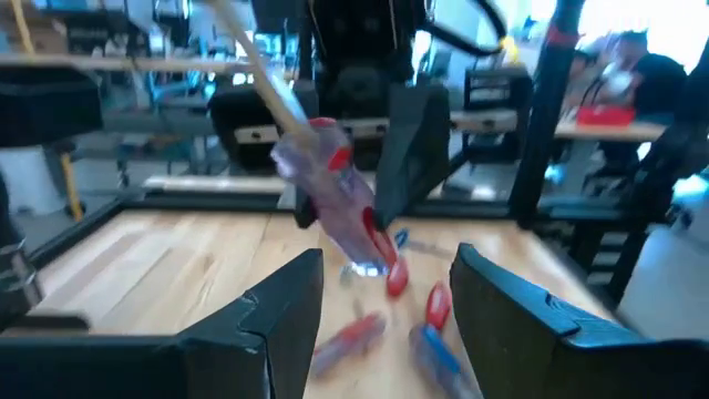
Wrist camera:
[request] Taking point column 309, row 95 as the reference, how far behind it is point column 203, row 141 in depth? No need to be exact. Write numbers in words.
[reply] seven feet
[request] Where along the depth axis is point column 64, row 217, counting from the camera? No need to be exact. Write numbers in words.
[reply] eight feet
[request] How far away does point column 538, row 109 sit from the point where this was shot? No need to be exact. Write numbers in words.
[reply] two feet
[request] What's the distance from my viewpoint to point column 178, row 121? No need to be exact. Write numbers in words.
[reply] seven feet
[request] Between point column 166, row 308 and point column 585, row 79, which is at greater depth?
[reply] point column 585, row 79
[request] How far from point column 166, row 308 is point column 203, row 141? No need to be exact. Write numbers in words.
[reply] seven feet
